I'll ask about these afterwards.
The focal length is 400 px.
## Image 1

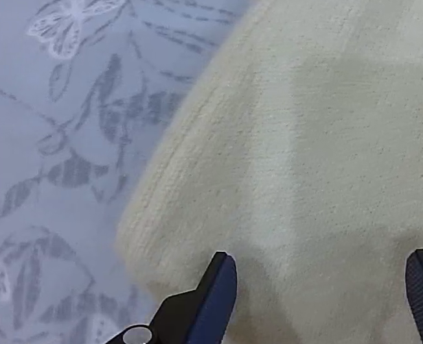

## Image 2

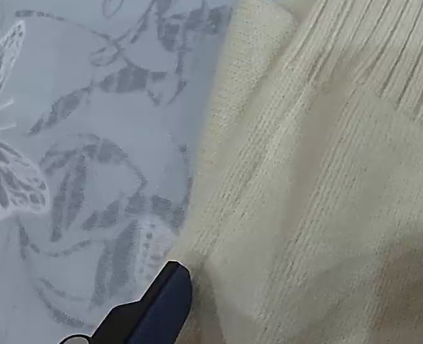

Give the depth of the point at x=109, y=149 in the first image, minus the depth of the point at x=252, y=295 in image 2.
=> 7.7 centimetres
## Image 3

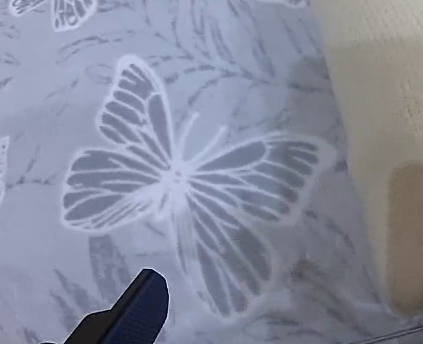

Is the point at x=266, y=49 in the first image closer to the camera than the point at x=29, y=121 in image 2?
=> Yes
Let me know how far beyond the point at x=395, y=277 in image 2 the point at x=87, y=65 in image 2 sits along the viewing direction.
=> ~9.4 centimetres
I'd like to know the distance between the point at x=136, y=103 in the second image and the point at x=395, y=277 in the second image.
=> ~13.7 centimetres
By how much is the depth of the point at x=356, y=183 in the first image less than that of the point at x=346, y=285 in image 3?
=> 6.0 centimetres
